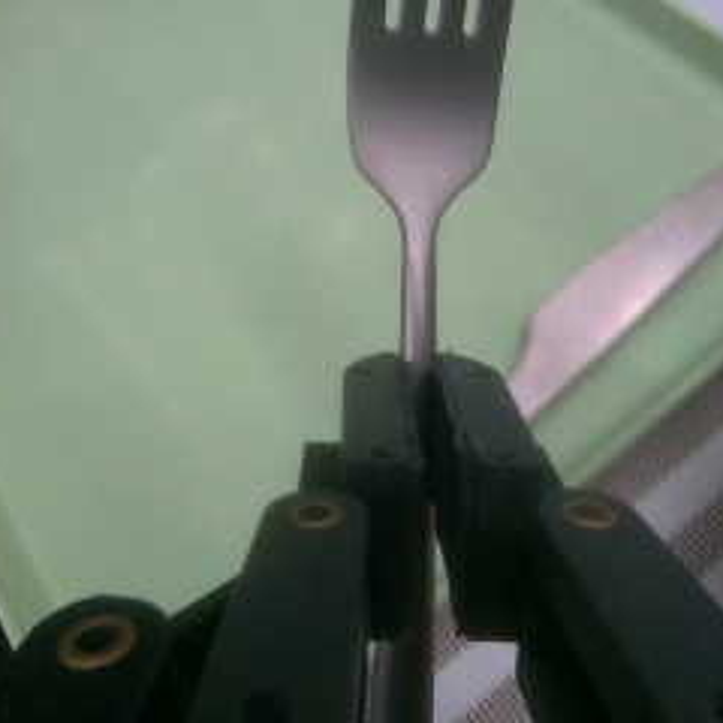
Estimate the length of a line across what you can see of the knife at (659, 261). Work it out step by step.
Actual size ≈ 2.0 cm
Edges: (630, 232), (679, 281)
Size in the image = sqrt((679 - 630)^2 + (281 - 232)^2) = 69 px
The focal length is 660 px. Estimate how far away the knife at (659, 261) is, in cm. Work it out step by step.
Distance = focal length * actual size / size in the image = 660 * 2.0 / 69 = 19.1 cm
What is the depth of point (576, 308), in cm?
18.5
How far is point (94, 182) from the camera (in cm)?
24.2
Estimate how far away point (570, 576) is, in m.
0.06
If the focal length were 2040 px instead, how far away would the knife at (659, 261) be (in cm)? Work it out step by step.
Distance = focal length * actual size / size in the image = 2040 * 2.0 / 69 = 59.1 cm
